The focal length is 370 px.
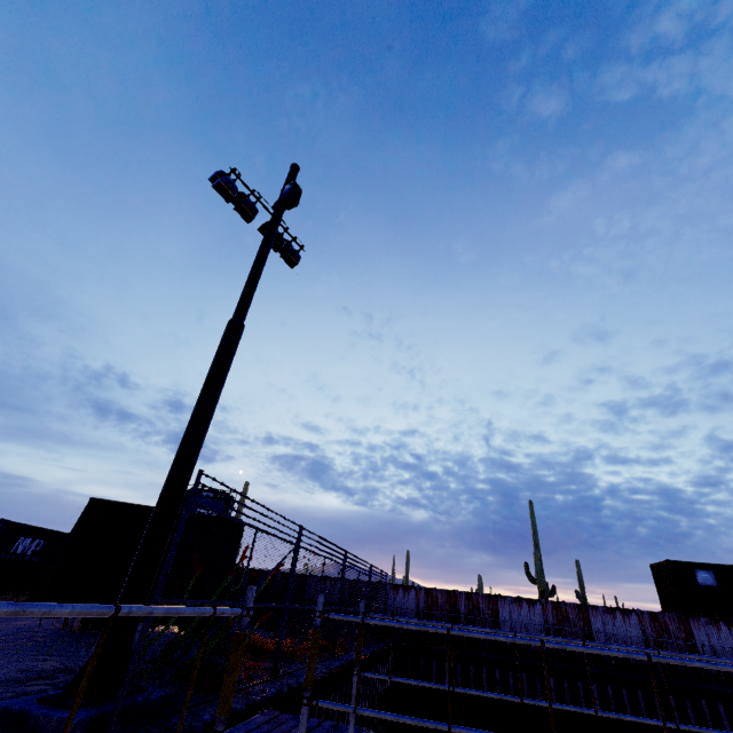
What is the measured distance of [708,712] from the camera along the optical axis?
12977 mm

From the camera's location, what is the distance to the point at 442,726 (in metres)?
2.33

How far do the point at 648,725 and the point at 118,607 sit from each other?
20.1 meters

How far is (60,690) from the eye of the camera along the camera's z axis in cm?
440

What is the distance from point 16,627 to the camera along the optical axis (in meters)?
8.59

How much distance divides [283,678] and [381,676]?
4.83 metres

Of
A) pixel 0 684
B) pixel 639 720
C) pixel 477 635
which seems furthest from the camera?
pixel 0 684

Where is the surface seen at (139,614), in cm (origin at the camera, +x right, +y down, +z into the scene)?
(-84, 91, 135)

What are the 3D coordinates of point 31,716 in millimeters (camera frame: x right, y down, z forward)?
(-3346, 3494, 3660)

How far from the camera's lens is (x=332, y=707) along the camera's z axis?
2.49 metres

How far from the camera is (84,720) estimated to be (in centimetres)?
367

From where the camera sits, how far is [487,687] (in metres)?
14.5

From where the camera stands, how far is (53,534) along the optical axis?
1533cm

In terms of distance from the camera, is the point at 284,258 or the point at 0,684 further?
the point at 284,258

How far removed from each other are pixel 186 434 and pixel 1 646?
224 inches

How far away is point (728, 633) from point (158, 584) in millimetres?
23034

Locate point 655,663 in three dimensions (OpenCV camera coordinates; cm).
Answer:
(1236, 1270, 1566)

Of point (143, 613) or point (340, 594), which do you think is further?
point (340, 594)

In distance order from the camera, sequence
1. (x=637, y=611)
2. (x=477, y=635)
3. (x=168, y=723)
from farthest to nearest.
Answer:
(x=637, y=611) → (x=168, y=723) → (x=477, y=635)

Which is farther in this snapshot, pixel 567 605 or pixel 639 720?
pixel 567 605

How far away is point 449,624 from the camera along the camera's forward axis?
381 cm

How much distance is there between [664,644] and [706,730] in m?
18.7

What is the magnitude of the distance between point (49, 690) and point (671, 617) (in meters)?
22.3
